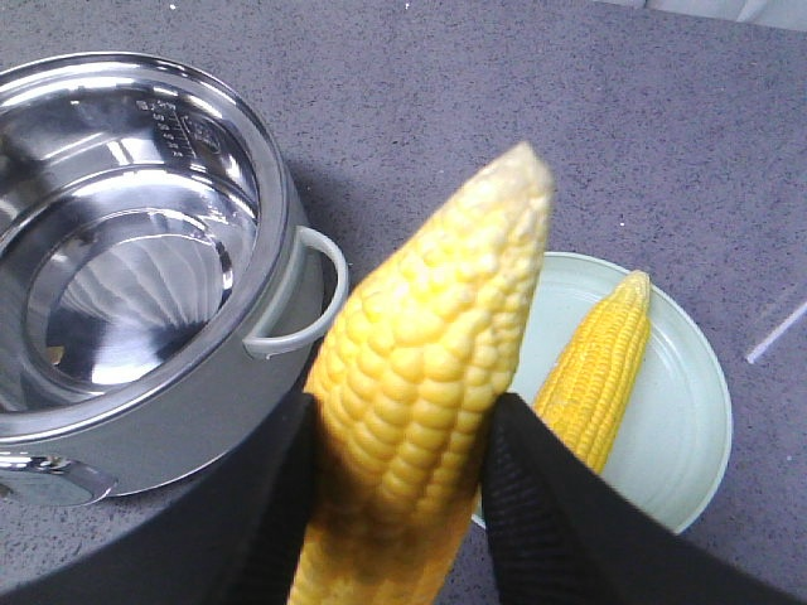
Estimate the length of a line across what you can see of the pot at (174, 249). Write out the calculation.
Physical span ≈ 24.4 cm
Endpoints: (174, 62), (174, 479)
Span in the image = 479 − 62 = 417 px
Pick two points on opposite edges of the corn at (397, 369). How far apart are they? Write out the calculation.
Physical span ≈ 3.3 cm
Endpoints: (322, 347), (493, 399)
Span in the image = √((493 − 322)² + (399 − 347)²) = 179 px
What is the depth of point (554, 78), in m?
0.548
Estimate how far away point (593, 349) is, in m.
0.376
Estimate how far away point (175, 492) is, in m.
0.389
